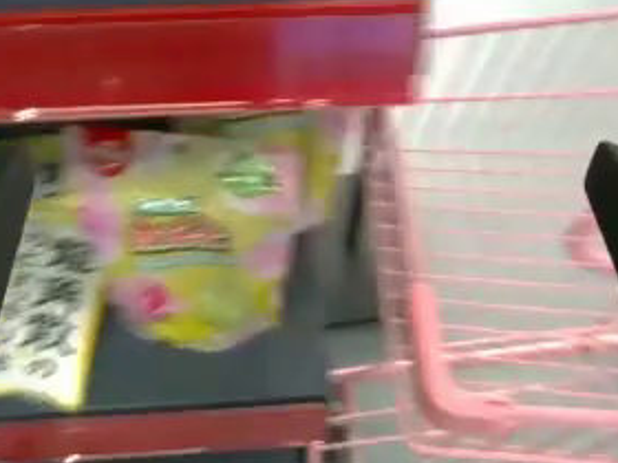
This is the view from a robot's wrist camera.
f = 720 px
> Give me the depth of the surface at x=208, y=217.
I'd say 51 cm.
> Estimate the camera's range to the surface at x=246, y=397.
The depth is 60 cm.
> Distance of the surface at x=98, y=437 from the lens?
Looks like 59 cm.
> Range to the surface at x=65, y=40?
Roughly 24 cm.
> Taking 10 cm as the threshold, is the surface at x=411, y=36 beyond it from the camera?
yes
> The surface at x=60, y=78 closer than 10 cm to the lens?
no
